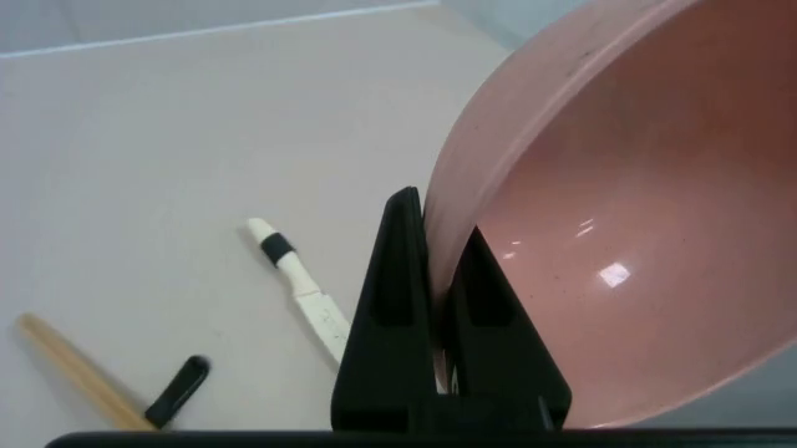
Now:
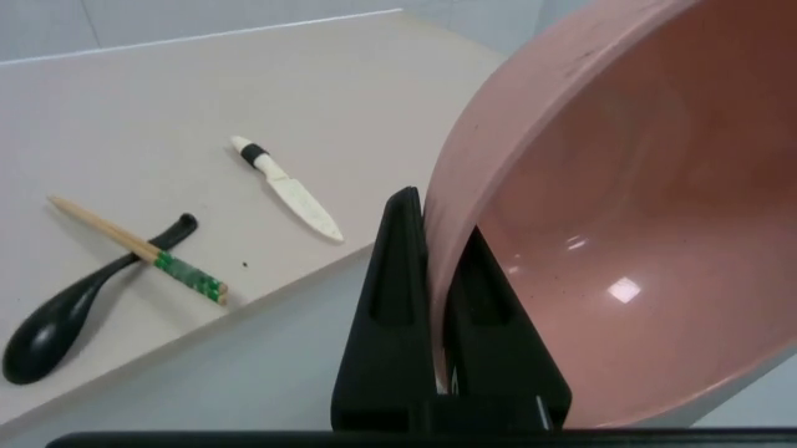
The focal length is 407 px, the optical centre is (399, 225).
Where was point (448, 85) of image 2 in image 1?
hidden
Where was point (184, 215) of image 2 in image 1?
[192, 359]
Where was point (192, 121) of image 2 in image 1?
[197, 176]
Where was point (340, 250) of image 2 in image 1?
hidden
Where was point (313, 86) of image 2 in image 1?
[341, 123]
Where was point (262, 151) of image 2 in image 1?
[288, 247]
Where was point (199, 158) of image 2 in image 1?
[208, 244]
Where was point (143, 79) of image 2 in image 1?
[136, 96]
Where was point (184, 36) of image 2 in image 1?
[187, 33]
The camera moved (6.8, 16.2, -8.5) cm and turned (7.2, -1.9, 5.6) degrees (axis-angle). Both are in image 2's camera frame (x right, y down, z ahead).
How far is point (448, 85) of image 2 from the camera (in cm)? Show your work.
In image 1: hidden, so can't triangulate
Depth ≈ 69.6 cm
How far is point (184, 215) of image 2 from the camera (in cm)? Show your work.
In image 1: (192, 359)
Lens distortion: small
With the camera's turn undone = (192, 359) rotated by (-7.2, 1.9, -5.6) degrees = (215, 436)
Disparity in y = 436 - 215 = 221 px
Pixels from centre = 436 - 225 = 211 px
Depth = (focal length · move down - pixels from centre · move ahead) / disparity = (407 · 16.2 - 211 · (-8.5)) / 221 = (6593.4 - (-1793.5)) / 221 = 8386.9 / 221 = 37.9 cm
